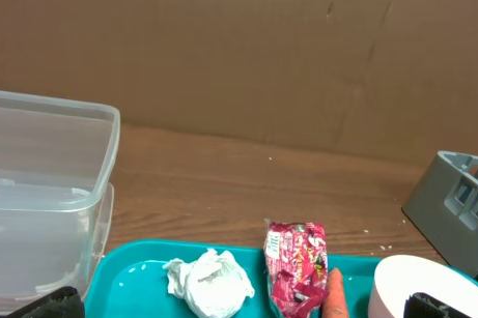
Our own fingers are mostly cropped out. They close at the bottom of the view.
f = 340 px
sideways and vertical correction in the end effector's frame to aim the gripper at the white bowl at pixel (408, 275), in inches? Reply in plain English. It's 6.5 inches right and 6.2 inches down in the gripper's frame.
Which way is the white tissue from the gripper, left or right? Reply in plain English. Should be left.
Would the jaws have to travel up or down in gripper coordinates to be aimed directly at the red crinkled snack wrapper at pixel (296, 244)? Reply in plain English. The gripper should go down.
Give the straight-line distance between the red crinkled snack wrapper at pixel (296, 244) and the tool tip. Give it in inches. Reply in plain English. Approximately 10.2 inches.
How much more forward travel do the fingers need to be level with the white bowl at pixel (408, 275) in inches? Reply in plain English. I'd say 7.7 inches.
